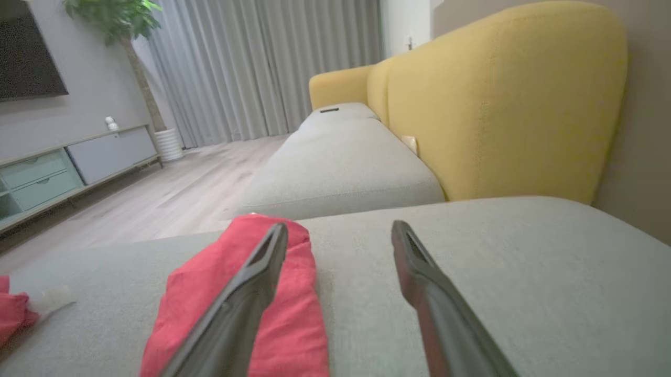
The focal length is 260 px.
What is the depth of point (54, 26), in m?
2.069
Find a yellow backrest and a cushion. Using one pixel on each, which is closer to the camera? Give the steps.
Yellow backrest: at (506, 90), depth ≈ 47.8 cm
Cushion: at (343, 169), depth ≈ 72.0 cm
Comparison: 47.8 < 72.0
Closer to the camera: yellow backrest
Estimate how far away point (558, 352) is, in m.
0.193
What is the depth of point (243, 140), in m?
3.800
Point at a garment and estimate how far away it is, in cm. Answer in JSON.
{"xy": [290, 354], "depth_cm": 19.6}
